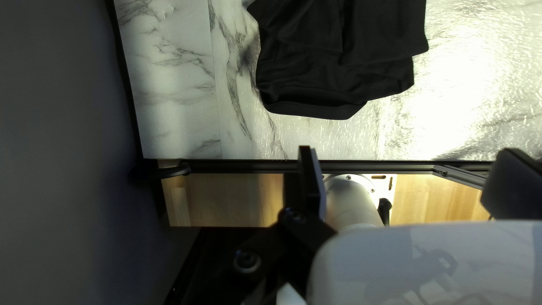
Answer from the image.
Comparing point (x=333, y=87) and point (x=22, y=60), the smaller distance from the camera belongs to point (x=22, y=60).
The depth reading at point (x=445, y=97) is 53 centimetres.
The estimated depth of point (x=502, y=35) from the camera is 48 centimetres.
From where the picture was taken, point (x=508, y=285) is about 6 centimetres away.
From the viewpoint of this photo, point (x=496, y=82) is 51 centimetres away.
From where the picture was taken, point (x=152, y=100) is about 56 centimetres away.
